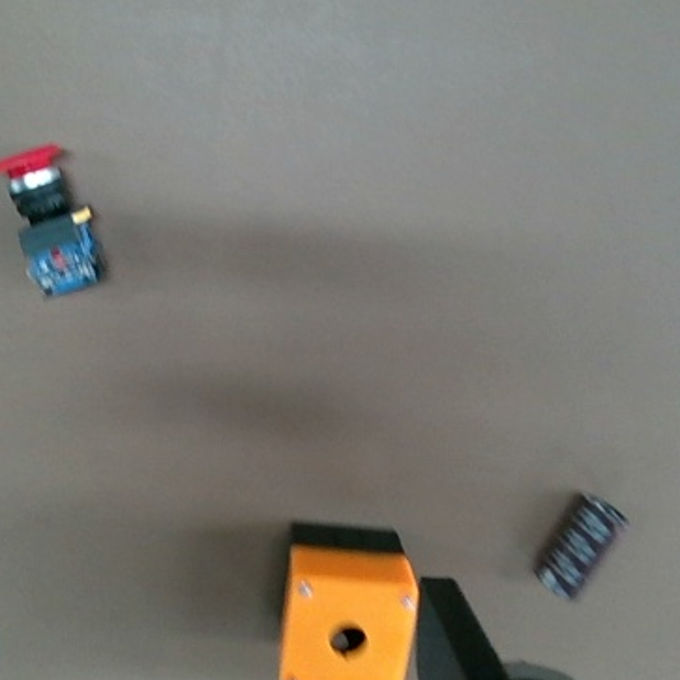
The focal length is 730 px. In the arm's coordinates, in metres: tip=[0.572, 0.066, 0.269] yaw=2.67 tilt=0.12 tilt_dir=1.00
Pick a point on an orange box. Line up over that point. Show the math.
Orange box: at (353, 598)
Where the gripper would land: (241, 322)
Offset right in the image ≈ 0.062 m
Offset up in the image ≈ -0.150 m
Image right, in the arm's axes = (cos(yaw), sin(yaw)) = (cos(2.67), sin(2.67)) = (-0.891, 0.454)
Image up, in the arm's axes = (-sin(yaw), cos(yaw)) = (-0.454, -0.891)
Move = offset right × image right + offset up × image up = 0.062 × (-0.891, 0.454) + (-0.150) × (-0.454, -0.891) = (0.013, 0.162) m
New position = tip + move = (0.572, 0.066) + (0.013, 0.162) = (0.585, 0.228) m
Distance to move = √(0.013² + 0.162²) = 0.163 m
Already lined up (within 0.02 m)? 0.163 ≥ 0.02, so no
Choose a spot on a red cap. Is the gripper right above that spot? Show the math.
Red cap: at (27, 160)
Where the gripper would land: (241, 322)
Offset right in the image ≈ -0.109 m
Offset up in the image ≈ 0.096 m
Image right, in the arm's axes = (cos(yaw), sin(yaw)) = (cos(2.67), sin(2.67)) = (-0.891, 0.454)
Image up, in the arm's axes = (-sin(yaw), cos(yaw)) = (-0.454, -0.891)
Move = offset right × image right + offset up × image up = -0.109 × (-0.891, 0.454) + 0.096 × (-0.454, -0.891) = (0.054, -0.135) m
New position = tip + move = (0.572, 0.066) + (0.054, -0.135) = (0.626, -0.069) m
Distance to move = √(0.054² + (-0.135)²) = 0.145 m
Lined up (within 0.02 m)? 0.145 ≥ 0.02, so no
